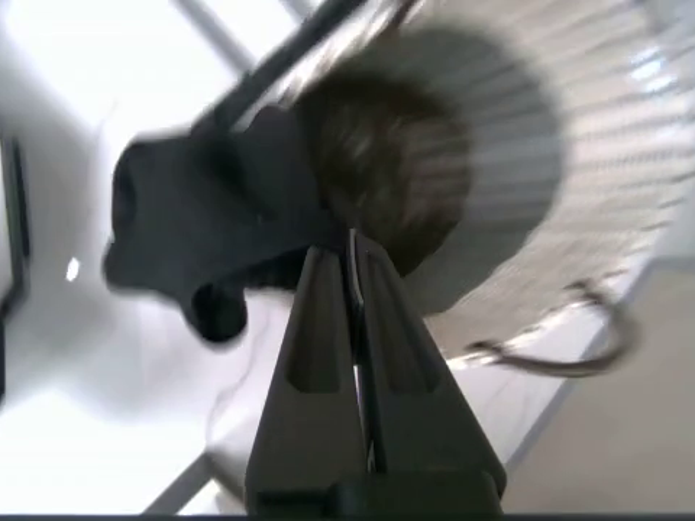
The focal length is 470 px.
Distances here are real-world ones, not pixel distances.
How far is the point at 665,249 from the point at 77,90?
132.6 cm

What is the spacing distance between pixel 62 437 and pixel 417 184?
69.9 centimetres

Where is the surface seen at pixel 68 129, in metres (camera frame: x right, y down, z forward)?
(-0.403, -0.190, 0.642)

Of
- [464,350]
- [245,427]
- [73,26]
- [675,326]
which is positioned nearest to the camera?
[464,350]

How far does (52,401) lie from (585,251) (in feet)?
2.442

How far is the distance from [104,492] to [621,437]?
3.086 feet

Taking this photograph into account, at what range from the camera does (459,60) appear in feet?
1.993

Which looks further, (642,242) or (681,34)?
(681,34)

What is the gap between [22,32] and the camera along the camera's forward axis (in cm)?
60.5

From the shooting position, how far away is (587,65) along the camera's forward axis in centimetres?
54.3

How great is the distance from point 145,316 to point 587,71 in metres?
0.676

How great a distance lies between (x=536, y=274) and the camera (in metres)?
0.541

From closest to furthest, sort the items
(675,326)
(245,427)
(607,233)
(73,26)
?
1. (607,233)
2. (73,26)
3. (245,427)
4. (675,326)

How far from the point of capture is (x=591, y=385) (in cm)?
105.4

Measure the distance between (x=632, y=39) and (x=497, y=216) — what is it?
26.6 centimetres

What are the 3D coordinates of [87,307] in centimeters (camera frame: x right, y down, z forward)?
(-39.2, 7.1, 67.3)

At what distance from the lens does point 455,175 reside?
77.7 cm

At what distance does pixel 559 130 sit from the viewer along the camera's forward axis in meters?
0.631

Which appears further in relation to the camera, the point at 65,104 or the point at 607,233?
the point at 65,104

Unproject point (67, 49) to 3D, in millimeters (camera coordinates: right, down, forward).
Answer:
(-400, -302, 631)

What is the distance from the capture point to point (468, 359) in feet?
1.352

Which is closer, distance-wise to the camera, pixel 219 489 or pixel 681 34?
pixel 219 489

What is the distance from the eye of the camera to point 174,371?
0.735 metres
